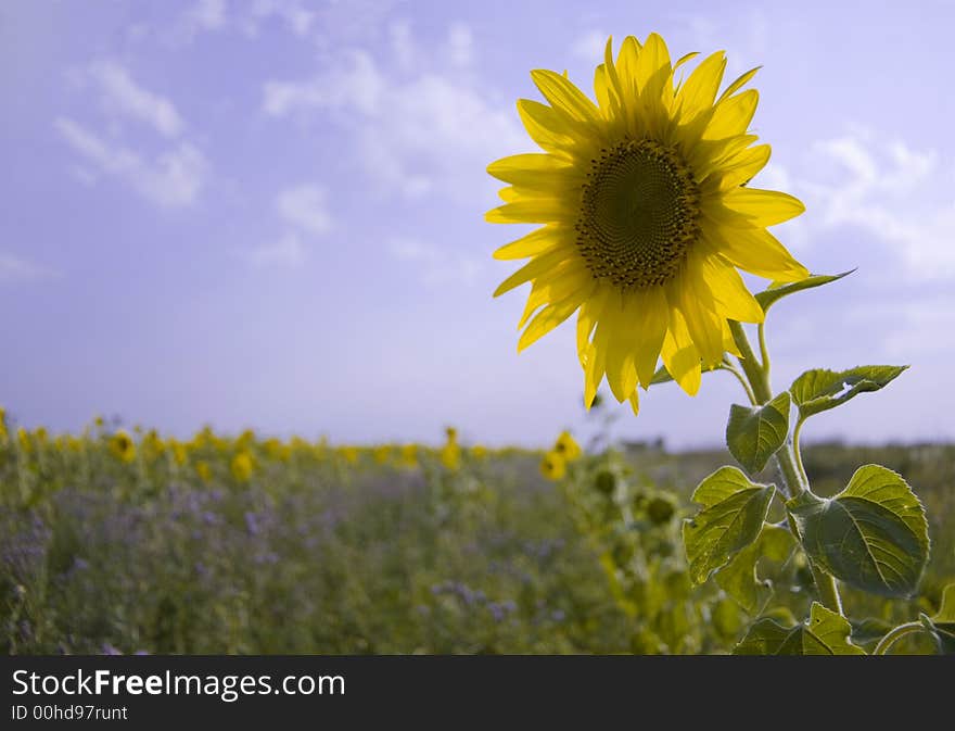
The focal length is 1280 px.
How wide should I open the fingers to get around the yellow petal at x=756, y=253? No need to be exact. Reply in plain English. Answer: From the image, the width of the yellow petal at x=756, y=253 is estimated at 24 mm.
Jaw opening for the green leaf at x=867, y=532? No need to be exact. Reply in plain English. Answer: The green leaf at x=867, y=532 is approximately 71 mm in width.
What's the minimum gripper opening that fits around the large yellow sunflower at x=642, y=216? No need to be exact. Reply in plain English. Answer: Edge to edge, the large yellow sunflower at x=642, y=216 spans 180 mm.
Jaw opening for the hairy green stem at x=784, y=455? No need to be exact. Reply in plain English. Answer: In reality, the hairy green stem at x=784, y=455 is 12 mm wide.
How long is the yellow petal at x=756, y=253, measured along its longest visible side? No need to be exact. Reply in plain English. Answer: Physically, the yellow petal at x=756, y=253 is about 59 mm in length.
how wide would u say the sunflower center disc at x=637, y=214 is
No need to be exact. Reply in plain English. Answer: The sunflower center disc at x=637, y=214 measures 68 mm across.
